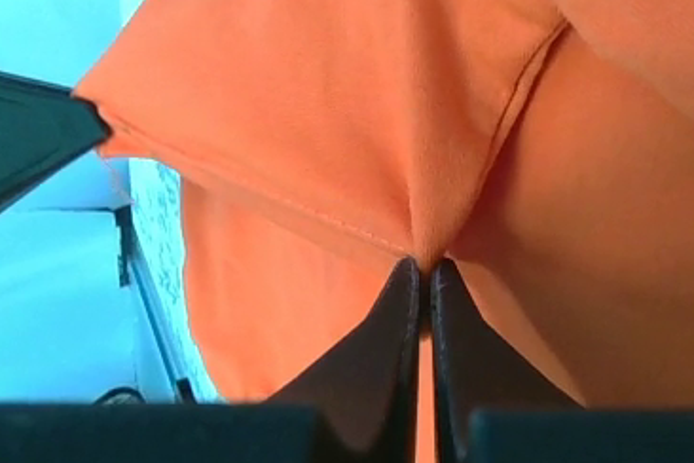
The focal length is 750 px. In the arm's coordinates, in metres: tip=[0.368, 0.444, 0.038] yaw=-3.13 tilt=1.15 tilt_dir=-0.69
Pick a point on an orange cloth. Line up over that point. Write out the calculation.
Orange cloth: pixel (634, 12)
Going straight down, the gripper lands at: (477, 262)
Error right in the image ≈ 0.045 m
Error up in the image ≈ 0.052 m
Image right, in the arm's axes = (cos(yaw), sin(yaw)) = (cos(-3.13), sin(-3.13)) = (-1.000, -0.012)
Image up, in the arm's axes = (-sin(yaw), cos(yaw)) = (0.012, -1.000)
Move = error right * image right + error up * image up = 0.045 * (-1.000, -0.012) + 0.052 * (0.012, -1.000) = (-0.044, -0.053) m
Goal = tip + move = (0.368, 0.444) + (-0.044, -0.053) = (0.324, 0.391) m
Length of the move = sqrt((-0.044)^2 + (-0.053)^2) = 0.069 m
Lined up before the move (within 0.02 m)? 0.069 >= 0.02, so no
